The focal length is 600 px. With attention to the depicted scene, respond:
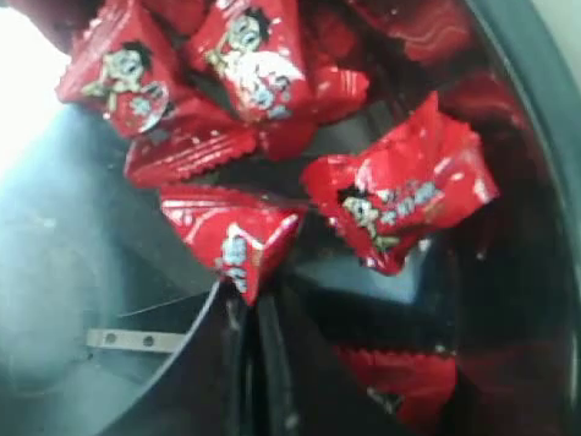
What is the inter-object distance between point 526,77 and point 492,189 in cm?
1.9

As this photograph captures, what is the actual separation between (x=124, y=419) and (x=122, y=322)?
67 millimetres

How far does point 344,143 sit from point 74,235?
0.064 m

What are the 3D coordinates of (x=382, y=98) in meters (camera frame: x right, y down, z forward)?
(0.020, -0.025, 0.128)

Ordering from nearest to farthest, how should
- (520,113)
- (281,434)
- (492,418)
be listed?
(281,434) < (520,113) < (492,418)

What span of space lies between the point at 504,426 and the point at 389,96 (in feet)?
0.219

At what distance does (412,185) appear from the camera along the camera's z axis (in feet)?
0.371

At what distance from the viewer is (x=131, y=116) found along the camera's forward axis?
0.119m

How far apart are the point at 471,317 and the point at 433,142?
1.53 inches

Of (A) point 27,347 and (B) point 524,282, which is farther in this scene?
(A) point 27,347

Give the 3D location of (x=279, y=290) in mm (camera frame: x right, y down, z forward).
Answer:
(-2, 13, 112)

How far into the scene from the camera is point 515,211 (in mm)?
109

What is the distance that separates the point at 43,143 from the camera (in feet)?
0.443

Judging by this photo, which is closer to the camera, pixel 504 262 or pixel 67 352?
pixel 504 262

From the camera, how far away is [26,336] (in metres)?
0.138

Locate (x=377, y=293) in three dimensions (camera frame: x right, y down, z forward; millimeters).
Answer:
(19, 16, 134)

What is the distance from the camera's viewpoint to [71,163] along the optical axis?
0.135 metres

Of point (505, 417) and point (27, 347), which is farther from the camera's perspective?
point (27, 347)

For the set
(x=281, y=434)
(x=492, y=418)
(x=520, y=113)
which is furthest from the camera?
(x=492, y=418)

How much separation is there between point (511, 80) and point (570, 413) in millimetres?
54

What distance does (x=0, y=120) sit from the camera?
0.135 metres

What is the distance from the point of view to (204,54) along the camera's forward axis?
4.87 inches

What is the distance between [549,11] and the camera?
13.3 cm
